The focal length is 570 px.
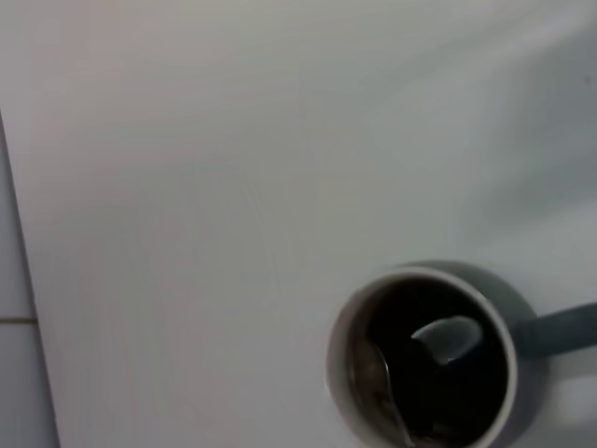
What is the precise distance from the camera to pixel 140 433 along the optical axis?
0.399 metres

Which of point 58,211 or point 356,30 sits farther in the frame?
point 58,211

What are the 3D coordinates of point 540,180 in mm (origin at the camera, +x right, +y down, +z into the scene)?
(130, -24, 301)

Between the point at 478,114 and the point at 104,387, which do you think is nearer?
the point at 478,114

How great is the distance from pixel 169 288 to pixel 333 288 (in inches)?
5.01

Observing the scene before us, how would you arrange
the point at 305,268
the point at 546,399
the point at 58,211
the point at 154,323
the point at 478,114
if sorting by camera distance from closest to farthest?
the point at 546,399
the point at 478,114
the point at 305,268
the point at 154,323
the point at 58,211

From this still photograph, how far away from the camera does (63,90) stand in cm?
48.4

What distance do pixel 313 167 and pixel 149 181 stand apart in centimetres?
13.6

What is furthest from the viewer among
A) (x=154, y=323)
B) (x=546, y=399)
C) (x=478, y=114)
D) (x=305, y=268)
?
(x=154, y=323)

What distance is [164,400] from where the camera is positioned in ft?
1.292

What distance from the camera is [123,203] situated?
43.7 cm

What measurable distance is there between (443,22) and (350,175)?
0.341 feet

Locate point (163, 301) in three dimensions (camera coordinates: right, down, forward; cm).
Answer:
(-9.2, 5.4, 40.7)

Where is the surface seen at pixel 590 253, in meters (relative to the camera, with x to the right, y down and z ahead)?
(0.148, 0.013, 0.286)

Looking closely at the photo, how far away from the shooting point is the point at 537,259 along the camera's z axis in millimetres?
297

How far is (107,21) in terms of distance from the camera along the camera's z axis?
470 millimetres

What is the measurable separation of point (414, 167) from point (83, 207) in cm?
26.8

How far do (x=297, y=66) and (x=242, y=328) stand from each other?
0.582ft

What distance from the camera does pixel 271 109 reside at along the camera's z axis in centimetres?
38.5

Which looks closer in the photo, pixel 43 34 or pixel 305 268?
pixel 305 268

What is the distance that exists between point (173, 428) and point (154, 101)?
0.239 m

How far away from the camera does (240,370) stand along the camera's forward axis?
1.214ft

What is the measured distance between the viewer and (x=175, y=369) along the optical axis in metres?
0.394
